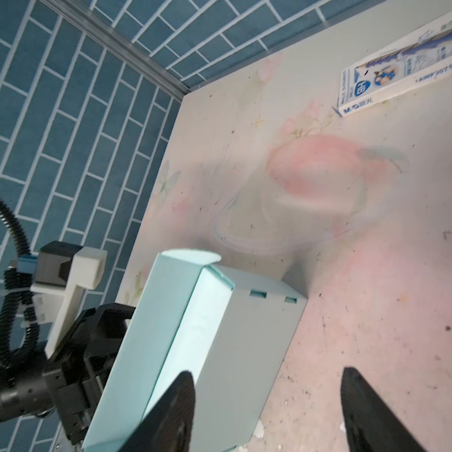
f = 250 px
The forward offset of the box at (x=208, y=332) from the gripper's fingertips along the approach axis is 86 mm.
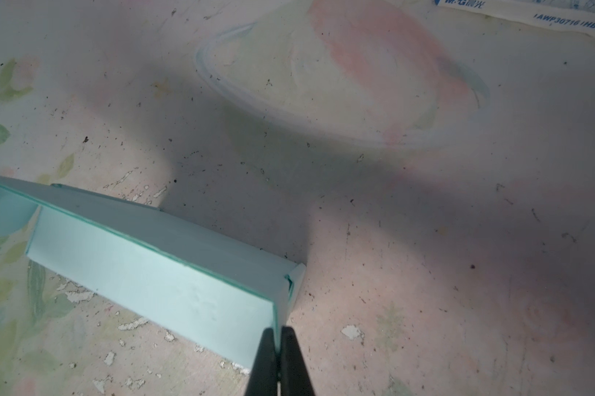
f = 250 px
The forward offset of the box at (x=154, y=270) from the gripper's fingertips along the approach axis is 32 mm.
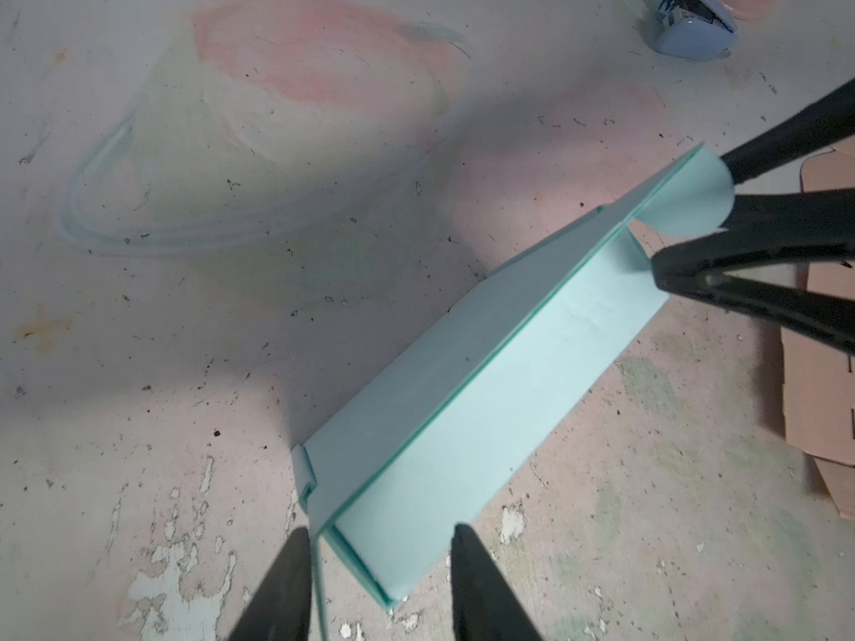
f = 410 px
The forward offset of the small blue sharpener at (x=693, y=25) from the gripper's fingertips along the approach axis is 297 mm.
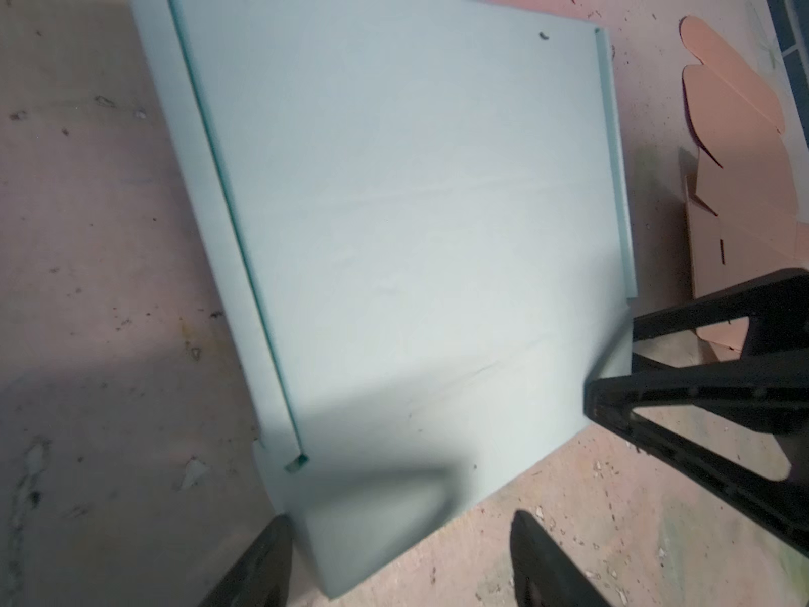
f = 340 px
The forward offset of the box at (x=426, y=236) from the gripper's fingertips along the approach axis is 39 mm.
